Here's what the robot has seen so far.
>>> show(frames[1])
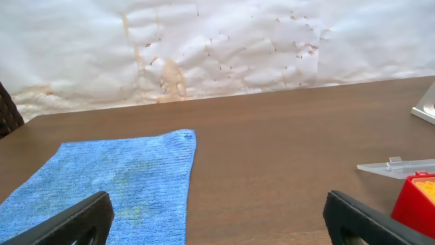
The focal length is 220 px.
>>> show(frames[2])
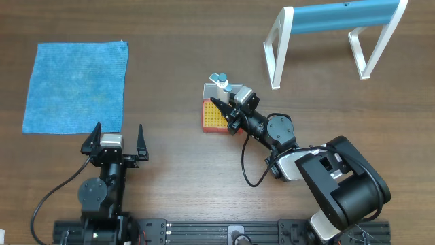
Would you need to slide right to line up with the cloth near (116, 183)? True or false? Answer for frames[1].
False.

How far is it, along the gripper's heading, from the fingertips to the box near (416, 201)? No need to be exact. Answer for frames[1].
About 4 inches.

